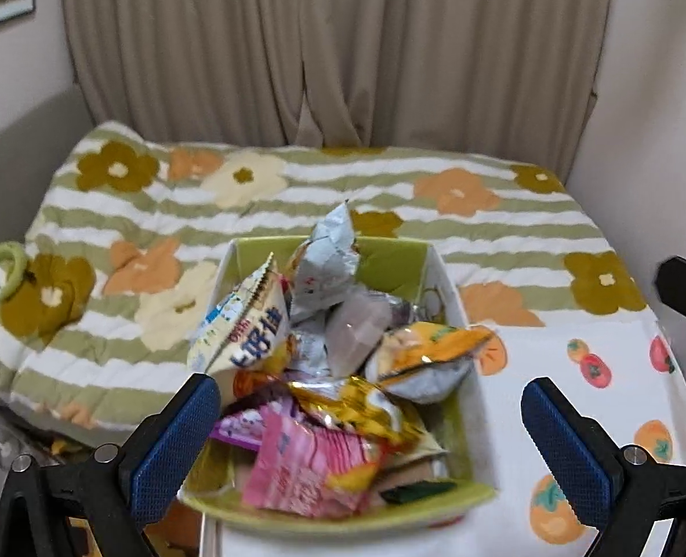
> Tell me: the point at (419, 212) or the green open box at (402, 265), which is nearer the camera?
The green open box at (402, 265) is closer.
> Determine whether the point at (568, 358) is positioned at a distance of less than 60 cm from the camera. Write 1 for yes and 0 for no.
1
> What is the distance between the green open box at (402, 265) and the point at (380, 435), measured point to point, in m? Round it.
My estimate is 0.24 m.
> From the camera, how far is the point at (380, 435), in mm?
It's roughly 269 mm from the lens.
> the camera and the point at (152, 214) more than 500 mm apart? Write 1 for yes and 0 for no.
1
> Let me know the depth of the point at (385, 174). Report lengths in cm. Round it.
That's 114 cm.
